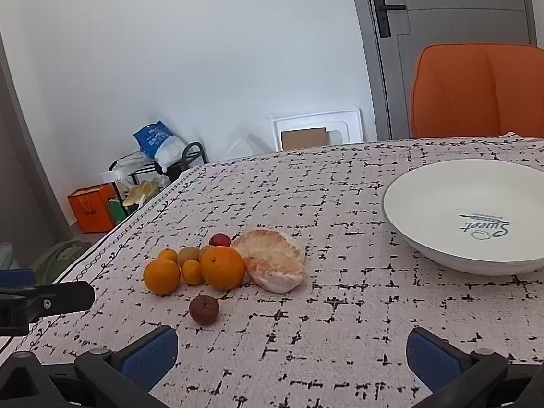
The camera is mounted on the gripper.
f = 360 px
(1) Can I get the width of the small orange fruit at (x=222, y=267) in centimeters? Return JSON.
Solution: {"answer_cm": 4.1}
(2) What's the camera's distance to the large peeled citrus segment at (x=273, y=256) in centimeters? Return JSON.
Solution: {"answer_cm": 32.9}
